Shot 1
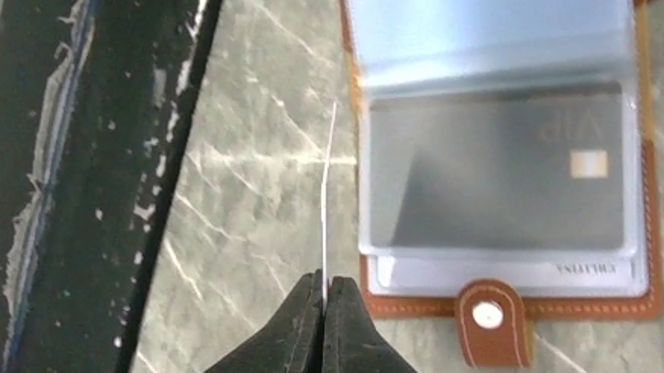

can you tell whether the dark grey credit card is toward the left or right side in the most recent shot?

Right.

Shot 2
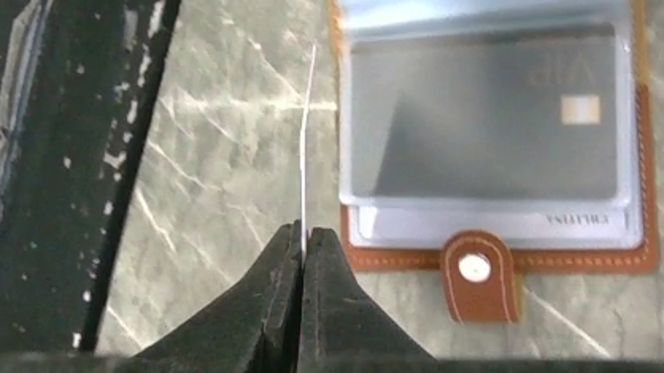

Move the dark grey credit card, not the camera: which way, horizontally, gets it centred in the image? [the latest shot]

Left.

